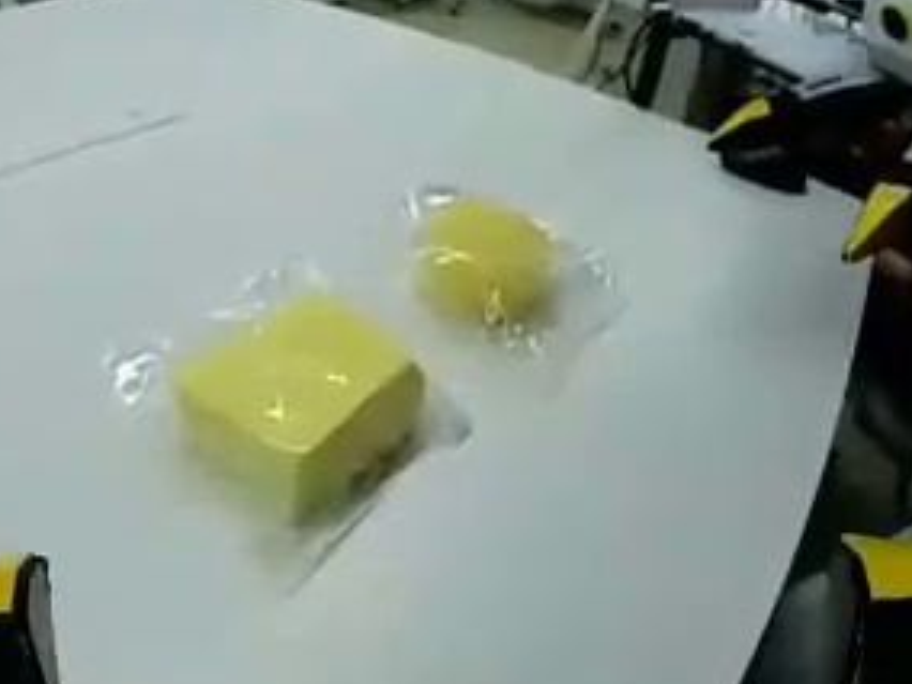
- Suppose a tracker confused the two and placed the rounded yellow silicone block at (x=483, y=258) at the square yellow block at (x=297, y=403)'s location. In the image, is its error toward the left or right?
- left
- A graduated filter darkens the photo progressively toward its bottom edge. Which of the rounded yellow silicone block at (x=483, y=258) or the square yellow block at (x=297, y=403) gets darkened more?
- the square yellow block
- Should a gripper that must stay clear of the rounded yellow silicone block at (x=483, y=258) avoid moving right from the square yellow block at (x=297, y=403), as seen by the camera?
- yes
- Is the claim 'the rounded yellow silicone block at (x=483, y=258) is nearer the camera than the square yellow block at (x=297, y=403)' false?
- yes
